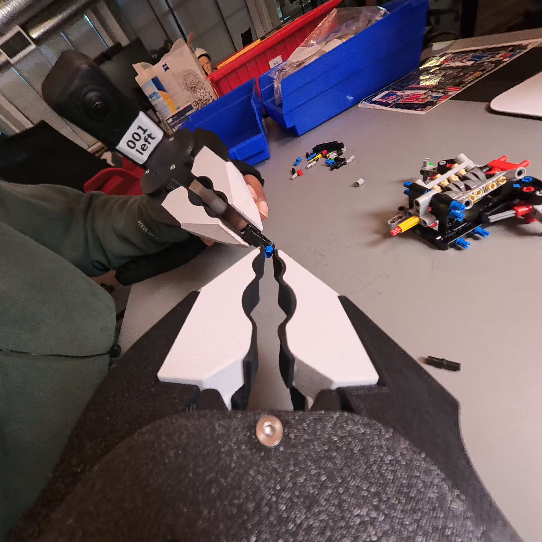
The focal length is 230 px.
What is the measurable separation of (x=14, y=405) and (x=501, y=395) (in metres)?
0.325

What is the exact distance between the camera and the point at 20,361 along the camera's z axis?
18.9 centimetres

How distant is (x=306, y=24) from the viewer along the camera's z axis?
2.075 ft

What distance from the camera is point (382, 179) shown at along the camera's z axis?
0.278m

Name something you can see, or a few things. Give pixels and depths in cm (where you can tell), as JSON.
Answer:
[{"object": "grey connector", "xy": [359, 182], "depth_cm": 28.3}, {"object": "partly built model", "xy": [469, 199], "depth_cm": 16.5}, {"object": "red bin", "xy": [264, 50], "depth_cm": 63.3}, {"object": "small blue pin", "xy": [268, 251]}, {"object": "booklet", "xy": [448, 76], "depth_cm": 37.8}, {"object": "short black beam", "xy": [257, 236], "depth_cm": 15.0}]

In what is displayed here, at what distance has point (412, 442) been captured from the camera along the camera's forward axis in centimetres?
5.1

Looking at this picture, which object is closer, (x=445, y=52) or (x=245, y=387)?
(x=245, y=387)

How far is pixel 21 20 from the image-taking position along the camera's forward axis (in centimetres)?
384.6

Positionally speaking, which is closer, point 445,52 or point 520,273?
point 520,273

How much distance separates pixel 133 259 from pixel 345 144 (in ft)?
1.314

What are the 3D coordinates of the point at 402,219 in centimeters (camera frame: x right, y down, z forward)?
(11.9, -4.6, 20.6)

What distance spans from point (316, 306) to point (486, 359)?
4.88 inches

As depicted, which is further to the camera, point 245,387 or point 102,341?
point 102,341

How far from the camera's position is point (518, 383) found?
122 millimetres

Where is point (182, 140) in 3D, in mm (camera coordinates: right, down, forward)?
(-82, -121, 211)

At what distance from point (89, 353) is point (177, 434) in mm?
255

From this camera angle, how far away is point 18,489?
0.153 metres

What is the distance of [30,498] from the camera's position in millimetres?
154
